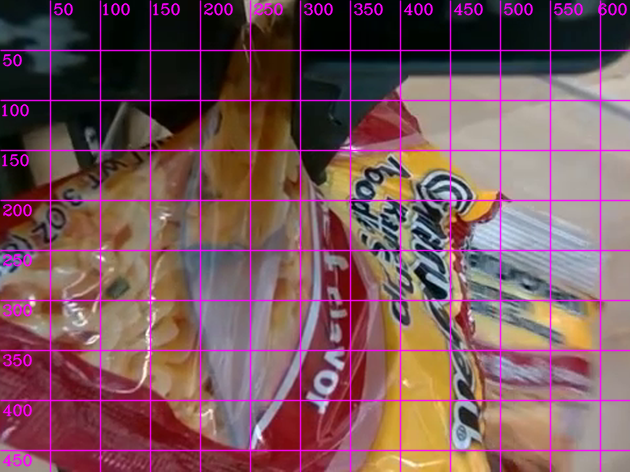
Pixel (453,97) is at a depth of 23.8cm.
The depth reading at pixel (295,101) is 6.4cm.
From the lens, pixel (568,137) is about 24.0cm away.
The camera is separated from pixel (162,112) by 6.8cm.
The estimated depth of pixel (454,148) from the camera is 23.8cm.
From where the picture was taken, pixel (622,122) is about 24.1cm away.
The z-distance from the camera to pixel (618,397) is 24.0cm.
